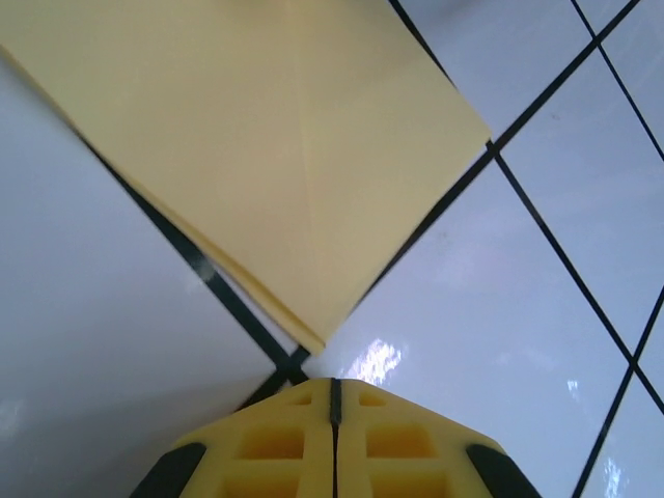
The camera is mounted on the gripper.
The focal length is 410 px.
pixel (270, 142) z distance from camera: 10.2 cm
depth of pixel (660, 202): 18.7 cm
depth at pixel (239, 228): 9.5 cm
nearer item, pixel (429, 227) vs pixel (432, 440): pixel (432, 440)
more remote of pixel (316, 265) and pixel (514, 196): pixel (514, 196)
true distance pixel (316, 265) to pixel (270, 142): 3.3 cm
